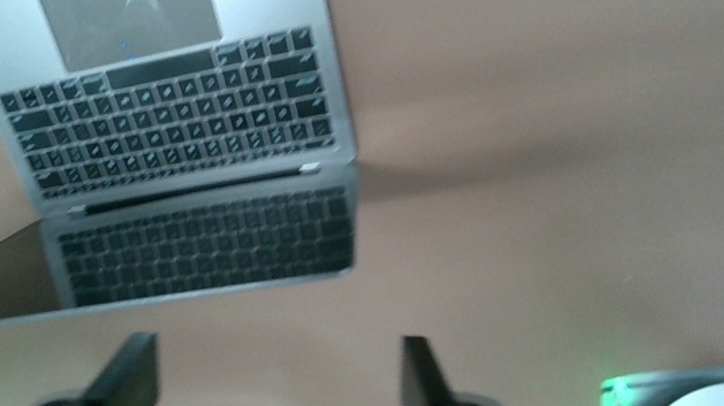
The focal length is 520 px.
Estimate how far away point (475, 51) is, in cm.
41.6
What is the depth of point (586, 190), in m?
0.455
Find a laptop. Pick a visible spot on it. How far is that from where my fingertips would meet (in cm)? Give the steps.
Where the fingertips would meet: pixel (282, 355), depth ≈ 16.4 cm
Laptop: pixel (154, 69), depth ≈ 42.5 cm
Ahead = object depth - fingertip depth = 42.5 - 16.4 = 26.1 cm
Right of the fingertips ≈ -12.2 cm
Down from the fingertips ≈ -13.9 cm
Straight-line distance = sqrt(ahead^2 + right^2 + down^2) = sqrt(26.1^2 + (-12.2)^2 + (-13.9)^2) = 32.0 cm
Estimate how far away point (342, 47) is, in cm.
42.0
